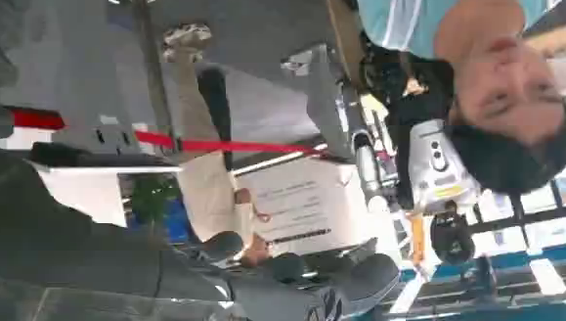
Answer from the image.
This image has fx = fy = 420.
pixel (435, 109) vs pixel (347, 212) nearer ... Pixel (435, 109)
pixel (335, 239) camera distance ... 8.12m
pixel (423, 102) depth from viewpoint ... 1.85m
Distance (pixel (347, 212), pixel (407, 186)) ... 6.31m
